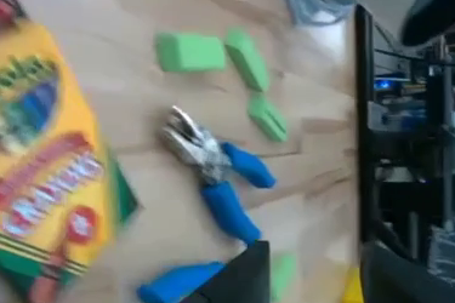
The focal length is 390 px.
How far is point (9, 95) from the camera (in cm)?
14.6
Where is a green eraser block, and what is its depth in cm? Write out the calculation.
Position in the image: (192, 52)
Edge pixels: (190, 34), (190, 70)
Apparent size = 70 - 34 = 36 px
True size ≈ 2.3 cm
Distance = focal length * true size / apparent size = 390 * 2.3 / 36 = 24.9 cm
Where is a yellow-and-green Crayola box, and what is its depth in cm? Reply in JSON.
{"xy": [0, 148], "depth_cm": 14.4}
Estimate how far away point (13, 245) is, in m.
0.15
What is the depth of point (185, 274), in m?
0.24
